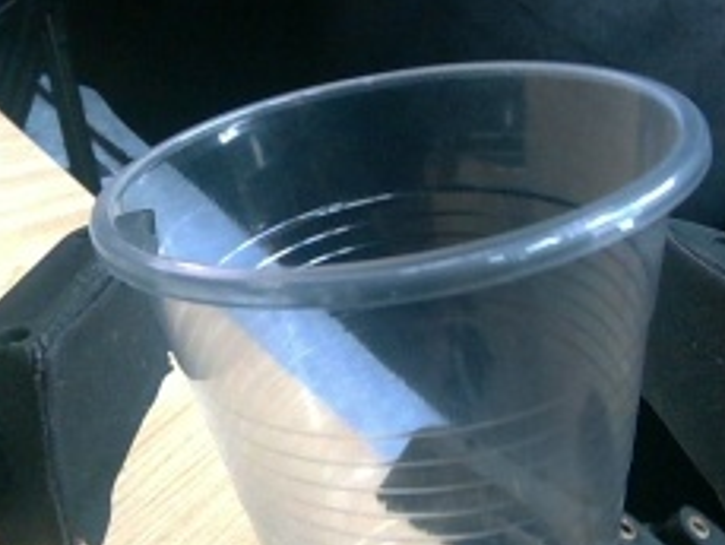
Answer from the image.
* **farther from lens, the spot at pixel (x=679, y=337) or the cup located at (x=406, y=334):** spot at pixel (x=679, y=337)
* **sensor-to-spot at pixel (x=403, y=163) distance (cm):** 12
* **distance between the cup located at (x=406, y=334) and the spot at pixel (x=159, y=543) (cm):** 25
